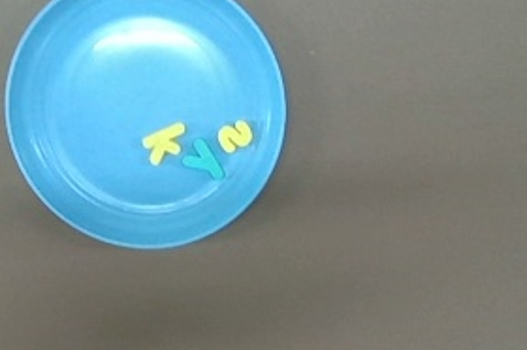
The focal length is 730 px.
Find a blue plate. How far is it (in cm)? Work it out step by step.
Location: (115, 96)
Edge pixels: (45, 7), (246, 208)
Size in the image = sqrt((246 - 45)**2 + (208 - 7)**2) = 284 px
True size ~ 20.0 cm
Distance from the camera = focal length * true size / size in the image = 730 * 20.0 / 284 = 51.4 cm
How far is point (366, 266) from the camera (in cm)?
57.7
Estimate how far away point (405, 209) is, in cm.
56.6
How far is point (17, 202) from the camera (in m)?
0.555
